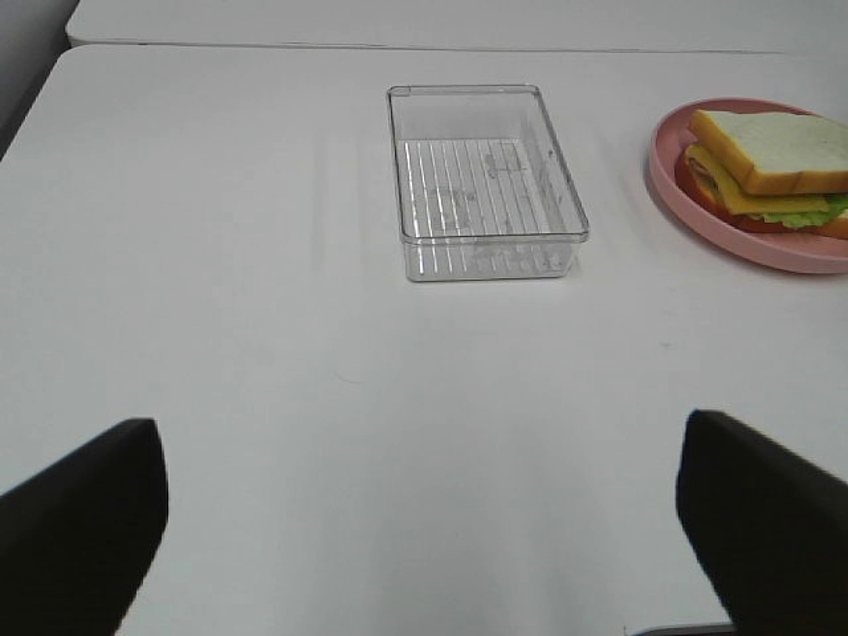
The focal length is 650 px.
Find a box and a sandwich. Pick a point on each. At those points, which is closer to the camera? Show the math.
Box: at (485, 180), depth ≈ 56.1 cm
Sandwich: at (774, 168), depth ≈ 49.4 cm
Comparison: 49.4 < 56.1
Answer: sandwich
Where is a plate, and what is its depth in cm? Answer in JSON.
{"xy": [669, 180], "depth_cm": 53.2}
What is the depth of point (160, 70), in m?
0.641
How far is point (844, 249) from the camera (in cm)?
51.6
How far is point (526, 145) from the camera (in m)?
0.588
